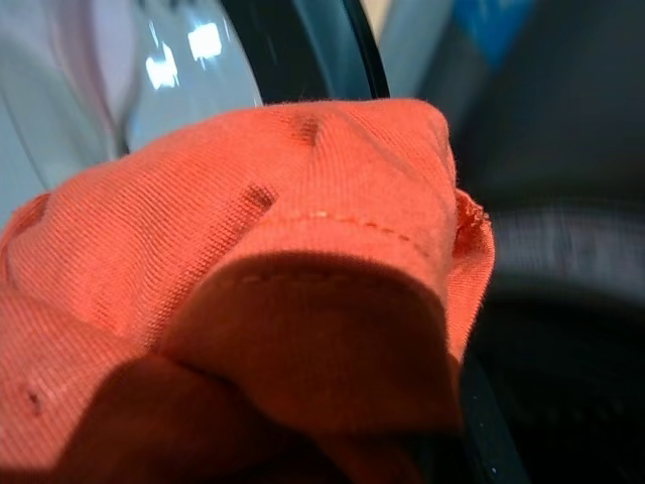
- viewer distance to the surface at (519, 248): 17.0 centimeters
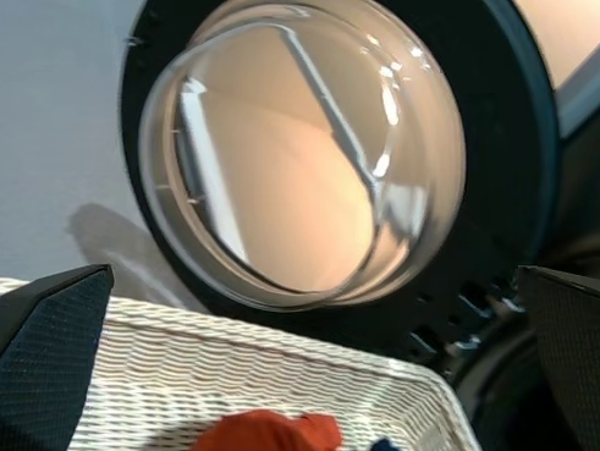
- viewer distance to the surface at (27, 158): 81.5 centimeters
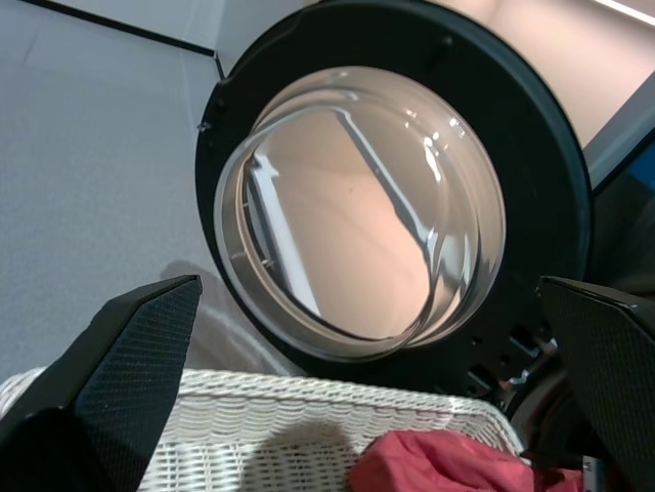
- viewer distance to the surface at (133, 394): 7.5 centimeters
